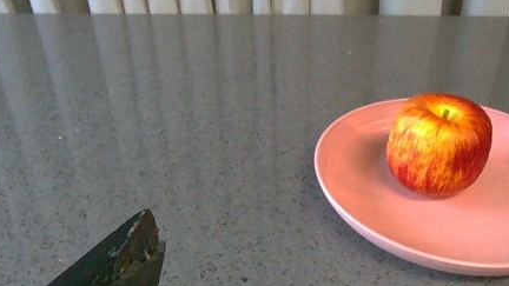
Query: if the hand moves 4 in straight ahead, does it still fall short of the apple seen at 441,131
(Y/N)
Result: Y
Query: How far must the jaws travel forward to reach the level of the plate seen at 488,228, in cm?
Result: 15.6 cm
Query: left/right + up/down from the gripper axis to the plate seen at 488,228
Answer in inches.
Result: Right: 4.5 in / down: 5.9 in
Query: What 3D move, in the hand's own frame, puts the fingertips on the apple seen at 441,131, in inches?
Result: Right: 3.2 in / down: 3.5 in / forward: 7.1 in
